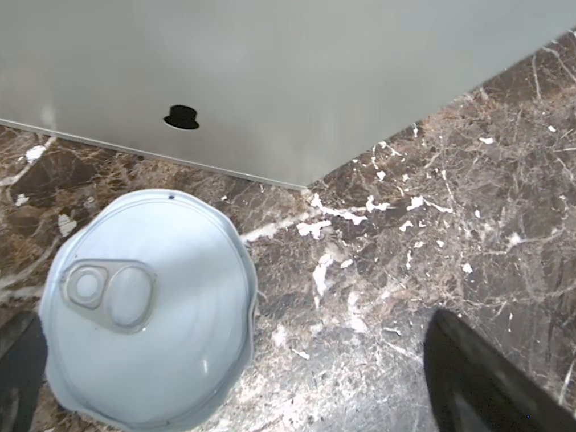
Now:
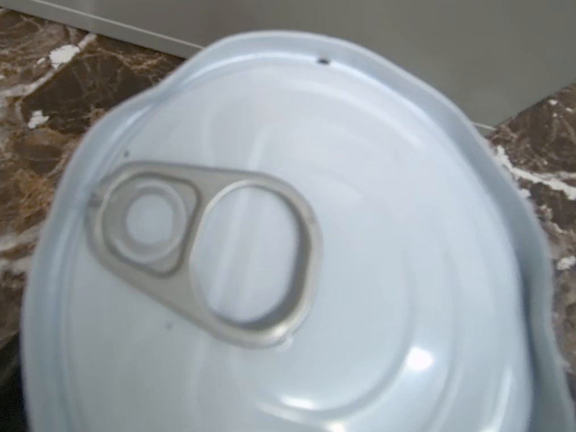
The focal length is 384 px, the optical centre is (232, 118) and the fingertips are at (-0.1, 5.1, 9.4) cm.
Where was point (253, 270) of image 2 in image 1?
[131, 302]
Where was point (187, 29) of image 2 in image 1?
[116, 139]
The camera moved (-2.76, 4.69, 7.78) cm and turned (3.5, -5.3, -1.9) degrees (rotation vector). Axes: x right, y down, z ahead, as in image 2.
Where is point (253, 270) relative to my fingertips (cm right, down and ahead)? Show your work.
Match in image 1: (131, 302)
Lens distortion: small
With the camera's turn undone = (131, 302) rotated by (-3.5, 5.3, 1.9) degrees = (159, 325)
Parallax in x = 159 - 253 = -94 px
Pixels from centre = 159 - 232 = -73 px
Depth = (focal length * move right - pixels from centre * move ahead) / parallax = (384 * (-2.76) - (-73) * 7.78) / (-94) = (-1059.84 - (-567.94)) / (-94) = -491.9 / (-94) = 5.2 cm
Right of the camera ≈ 0.3 cm
Down from the camera ≈ 1.9 cm
Offset = (right, down, depth) - fingertips = (0.3, 1.9, 5.2) - (-0.1, 5.1, 9.4) = (0.4, -3.2, -4.2) cm
Is that point where the fingertips would close? no
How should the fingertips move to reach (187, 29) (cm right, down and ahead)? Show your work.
Match in image 1: (116, 139)
Lens distortion: small
With the camera's turn undone = (116, 139) rotated by (-3.5, 5.3, 1.9) degrees = (152, 159)
Parallax in y = 159 - 29 = 130 px
Pixels from centre = 159 - 118 = 41 px
Depth = (focal length * move down - pixels from centre * move ahead) / parallax = (384 * 4.69 - 41 * 7.78) / 130 = (1800.96 - 318.98) / 130 = 1481.98 / 130 = 11.4 cm
Right of the camera = (x - centre x) * depth / focal length = (187 - 232) * 11.4 / 384 = -1.3 cm
Down from the camera = (y - centre y) * depth / focal length = (29 - 118) * 11.4 / 384 = -2.6 cm
Offset = (right, down, depth) - fingertips = (-1.3, -2.6, 11.4) - (-0.1, 5.1, 9.4) = (-1.2, -7.7, 2.0) cm
Is that point where the fingertips would close? no
